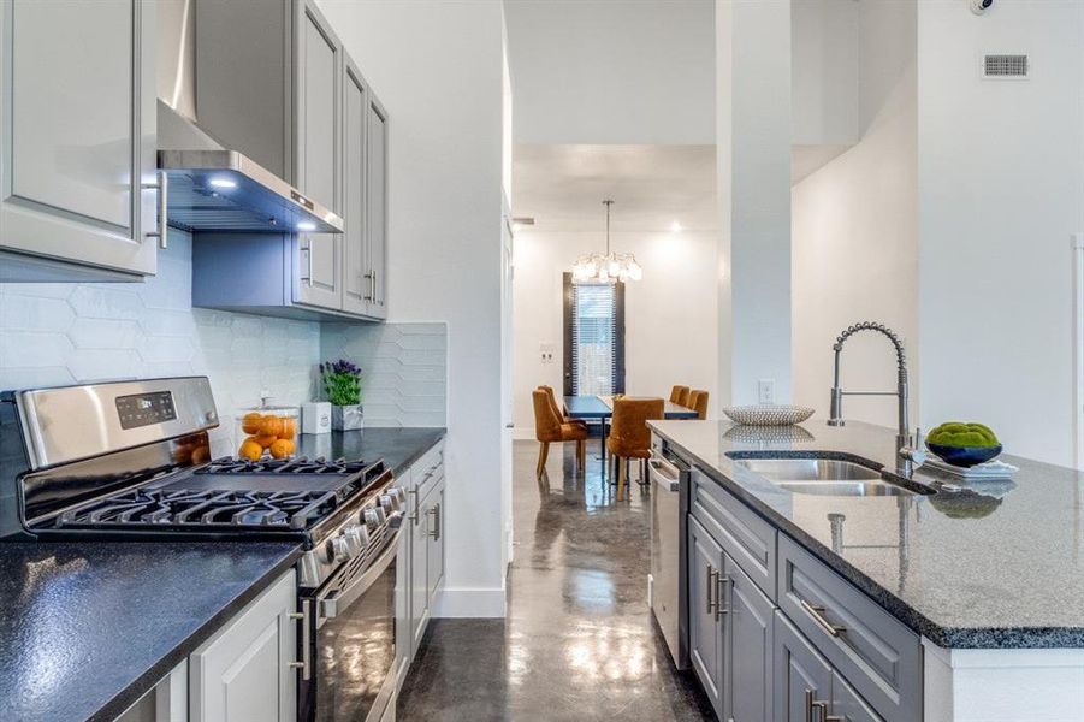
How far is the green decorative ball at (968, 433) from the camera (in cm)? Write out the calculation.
Opposite edges: (925, 438), (999, 440)
Real size ≈ 19.9 cm
Size in pixels = sqrt((999 - 925)^2 + (440 - 438)^2) = 74 px
Focal length ≈ 660 px
Distance = focal length * real size / size in pixels = 660 * 19.9 / 74 = 177.5 cm
